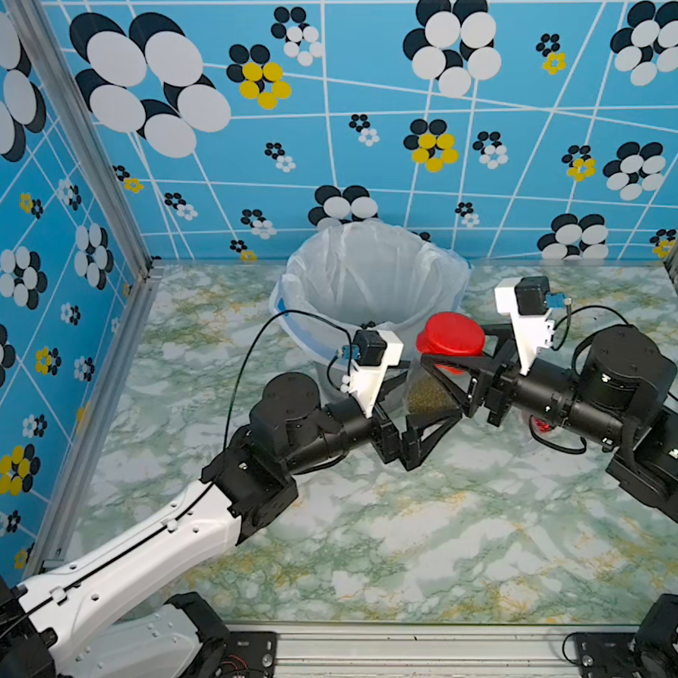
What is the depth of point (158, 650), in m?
0.582
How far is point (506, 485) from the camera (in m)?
0.913
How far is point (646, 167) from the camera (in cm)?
108.9
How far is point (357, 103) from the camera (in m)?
0.986
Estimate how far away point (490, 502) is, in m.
0.895
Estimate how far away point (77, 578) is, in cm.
44.9
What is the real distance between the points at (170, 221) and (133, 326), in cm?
23.4
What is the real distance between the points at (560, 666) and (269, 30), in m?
1.033
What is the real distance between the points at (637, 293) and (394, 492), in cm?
67.7
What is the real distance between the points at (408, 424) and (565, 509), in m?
0.444
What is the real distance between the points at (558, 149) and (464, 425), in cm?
54.4
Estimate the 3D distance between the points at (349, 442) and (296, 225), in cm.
68.6
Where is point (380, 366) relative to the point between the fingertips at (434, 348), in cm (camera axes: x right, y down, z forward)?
-6.0, 1.8, -2.6
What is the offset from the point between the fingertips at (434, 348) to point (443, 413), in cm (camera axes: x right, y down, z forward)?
0.9, 7.2, -0.3
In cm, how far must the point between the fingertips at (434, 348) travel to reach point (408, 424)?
9.0
